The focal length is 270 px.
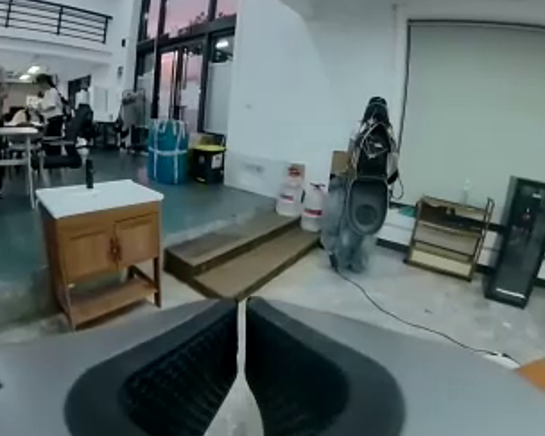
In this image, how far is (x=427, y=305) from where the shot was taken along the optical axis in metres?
2.042

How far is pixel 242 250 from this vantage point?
7.787 ft

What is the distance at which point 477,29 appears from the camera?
2.131m

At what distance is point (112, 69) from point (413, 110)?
7.310 metres

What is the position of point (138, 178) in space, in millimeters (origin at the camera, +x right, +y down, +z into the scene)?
(-2000, -555, 3751)

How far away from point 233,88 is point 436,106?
9.162 ft

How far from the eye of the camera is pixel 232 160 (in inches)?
152.50

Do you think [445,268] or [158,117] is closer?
[445,268]

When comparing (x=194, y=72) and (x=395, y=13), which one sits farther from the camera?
(x=194, y=72)

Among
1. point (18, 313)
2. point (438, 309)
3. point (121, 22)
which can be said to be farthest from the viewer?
point (121, 22)

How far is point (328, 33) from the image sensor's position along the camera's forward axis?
2.871m

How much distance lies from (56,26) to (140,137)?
155.85 inches

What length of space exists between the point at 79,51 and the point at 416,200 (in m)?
8.294

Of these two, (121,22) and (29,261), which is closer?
(29,261)

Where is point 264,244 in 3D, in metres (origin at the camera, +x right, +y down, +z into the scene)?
(-0.075, 0.260, 2.625)

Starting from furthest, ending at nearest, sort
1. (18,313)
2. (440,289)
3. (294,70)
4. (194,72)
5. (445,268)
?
(194,72), (294,70), (445,268), (440,289), (18,313)

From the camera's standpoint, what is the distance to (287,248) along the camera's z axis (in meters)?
2.607

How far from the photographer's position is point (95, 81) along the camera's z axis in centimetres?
641.1

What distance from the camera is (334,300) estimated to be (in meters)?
2.052

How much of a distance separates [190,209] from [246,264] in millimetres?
987

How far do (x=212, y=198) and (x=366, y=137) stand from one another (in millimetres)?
1987

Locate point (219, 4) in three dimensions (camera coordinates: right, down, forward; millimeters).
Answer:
(-948, -4027, 4128)

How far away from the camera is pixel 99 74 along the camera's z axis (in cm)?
625.9
